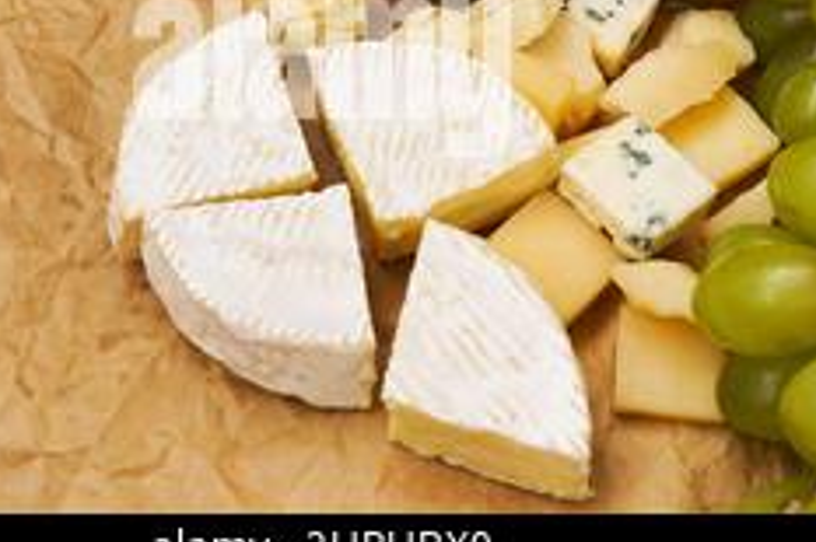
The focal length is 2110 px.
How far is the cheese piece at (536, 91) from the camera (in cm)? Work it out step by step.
Opposite edges: (507, 57), (571, 129)
True size ≈ 2.3 cm
Size in pixels = √((571 - 507)² + (129 - 57)²) = 96 px
Distance from the camera = focal length × true size / size in pixels = 2110 × 2.3 / 96 = 50.6 cm
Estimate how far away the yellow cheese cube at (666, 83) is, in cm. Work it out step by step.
Opposite edges: (608, 113), (733, 47)
True size ≈ 3.4 cm
Size in pixels = √((733 - 608)² + (113 - 47)²) = 141 px
Distance from the camera = focal length × true size / size in pixels = 2110 × 3.4 / 141 = 50.9 cm
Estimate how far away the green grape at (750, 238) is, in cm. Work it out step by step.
Opposite edges: (704, 262), (797, 238)
True size ≈ 2.0 cm
Size in pixels = √((797 - 704)² + (262 - 238)²) = 96 px
Distance from the camera = focal length × true size / size in pixels = 2110 × 2.0 / 96 = 44.0 cm
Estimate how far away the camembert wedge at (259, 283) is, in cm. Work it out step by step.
Opposite edges: (148, 285), (367, 285)
True size ≈ 4.7 cm
Size in pixels = 367 - 148 = 219 px
Distance from the camera = focal length × true size / size in pixels = 2110 × 4.7 / 219 = 45.3 cm
